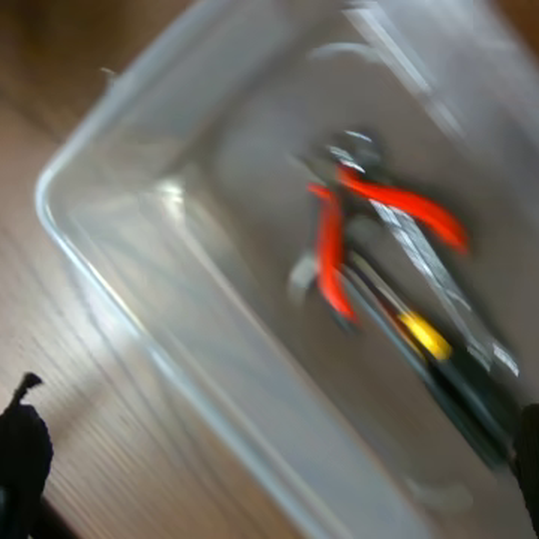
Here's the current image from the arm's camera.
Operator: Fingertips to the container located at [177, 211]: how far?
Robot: 0.225 metres
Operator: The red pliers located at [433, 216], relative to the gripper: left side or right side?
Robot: right
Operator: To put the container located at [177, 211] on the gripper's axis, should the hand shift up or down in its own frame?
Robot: down
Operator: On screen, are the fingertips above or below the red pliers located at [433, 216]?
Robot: below
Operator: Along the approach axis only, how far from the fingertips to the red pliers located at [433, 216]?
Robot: 0.190 metres
